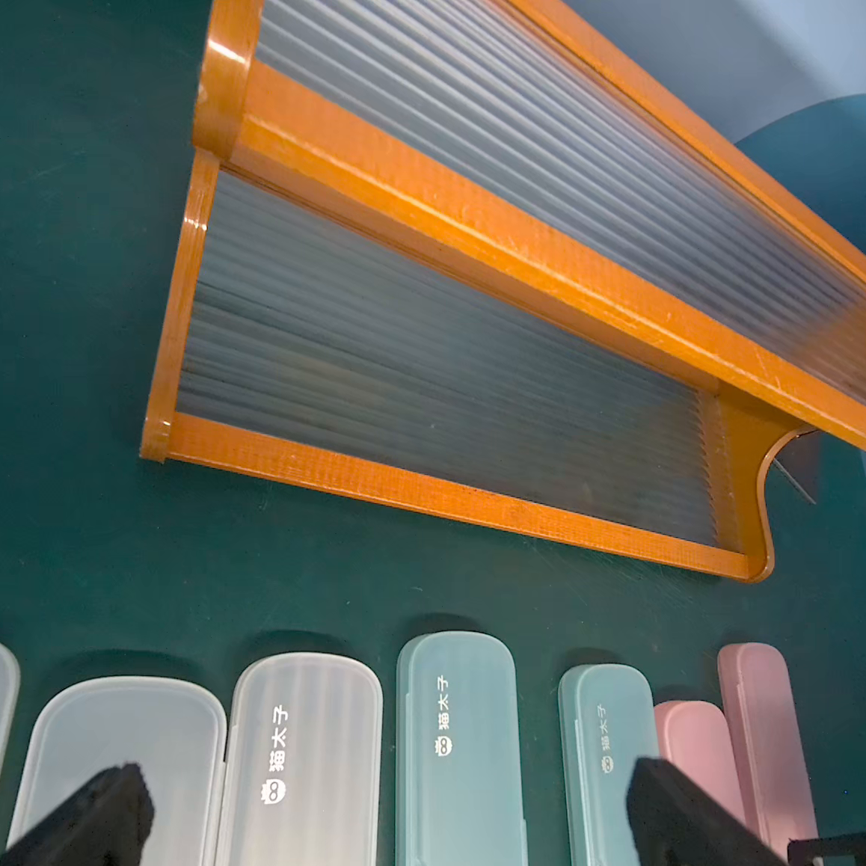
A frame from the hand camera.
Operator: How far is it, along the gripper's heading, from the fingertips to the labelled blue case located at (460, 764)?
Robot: 114 millimetres forward.
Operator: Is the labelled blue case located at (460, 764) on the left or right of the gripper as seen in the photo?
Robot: That's right.
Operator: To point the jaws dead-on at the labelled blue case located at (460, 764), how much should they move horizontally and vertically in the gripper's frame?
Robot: Move the gripper 38 millimetres right and 157 millimetres down.
